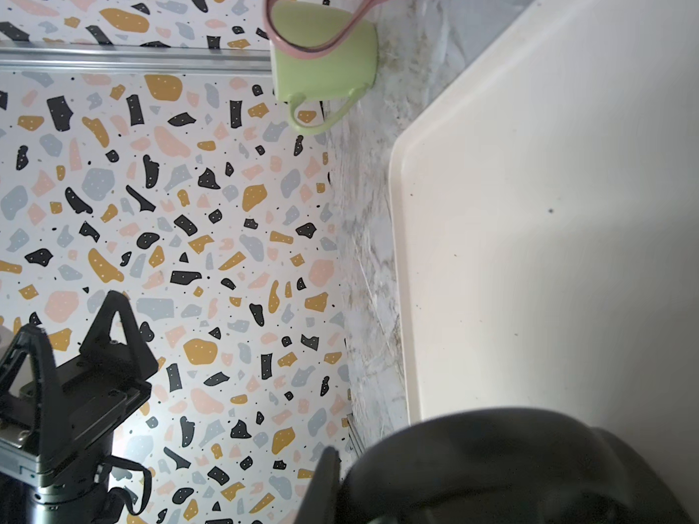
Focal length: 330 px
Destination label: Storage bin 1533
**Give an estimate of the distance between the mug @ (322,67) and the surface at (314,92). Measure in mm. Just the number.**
24

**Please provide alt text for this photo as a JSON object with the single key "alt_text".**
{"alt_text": "A pale tray and a light green mug on a marbled surface, beside a speckled terrazzo-patterned background and black robotic equipment."}

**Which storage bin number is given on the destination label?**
The destination label gives storage bin number 1533.

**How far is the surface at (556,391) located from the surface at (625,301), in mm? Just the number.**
54

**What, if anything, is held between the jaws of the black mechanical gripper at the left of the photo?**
Nothing visible.

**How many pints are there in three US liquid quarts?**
There are six US liquid pints in three US liquid quarts.

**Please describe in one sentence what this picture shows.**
The picture shows a pale tray and a light green mug with a pink item at its top on a marbled surface, with a multicoloured terrazzo pattern behind them, a black mechanical gripper at the left and a blurred black object in the foreground.

